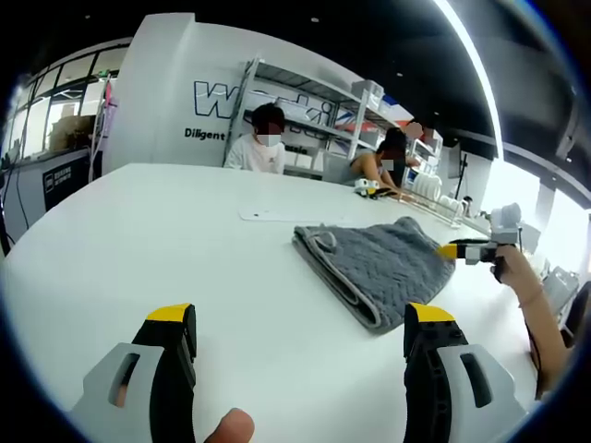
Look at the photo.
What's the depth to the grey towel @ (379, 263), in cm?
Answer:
25.0 cm.
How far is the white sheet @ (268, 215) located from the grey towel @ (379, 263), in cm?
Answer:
23.6 cm.
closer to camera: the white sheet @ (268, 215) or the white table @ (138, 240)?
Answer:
The white table.
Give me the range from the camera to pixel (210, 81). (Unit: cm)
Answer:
179.4 cm.
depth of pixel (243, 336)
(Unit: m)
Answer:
0.132 m.
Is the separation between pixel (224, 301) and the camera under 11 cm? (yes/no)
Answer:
No.
